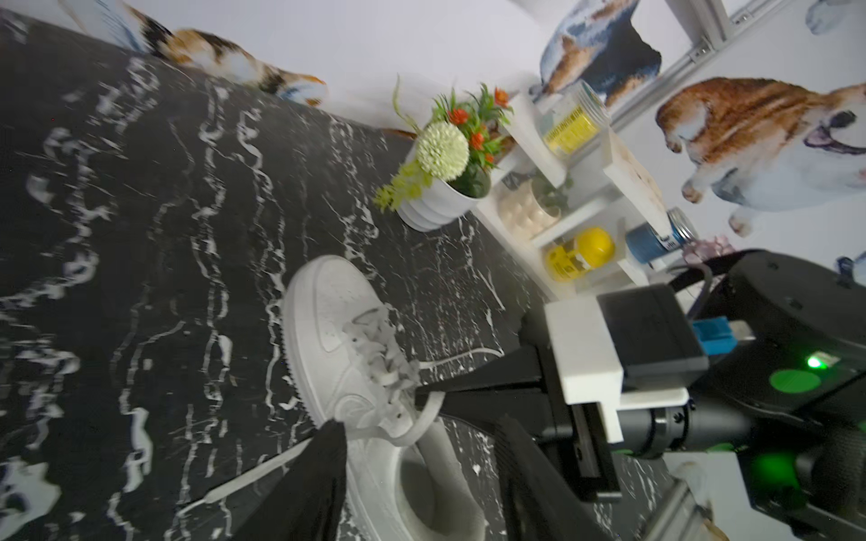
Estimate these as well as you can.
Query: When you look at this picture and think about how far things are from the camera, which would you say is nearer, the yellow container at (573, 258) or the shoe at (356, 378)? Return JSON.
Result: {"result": "shoe"}
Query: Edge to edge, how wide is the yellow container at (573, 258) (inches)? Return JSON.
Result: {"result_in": 2.7}
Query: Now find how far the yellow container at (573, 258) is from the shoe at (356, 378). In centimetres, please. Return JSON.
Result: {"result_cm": 49.1}
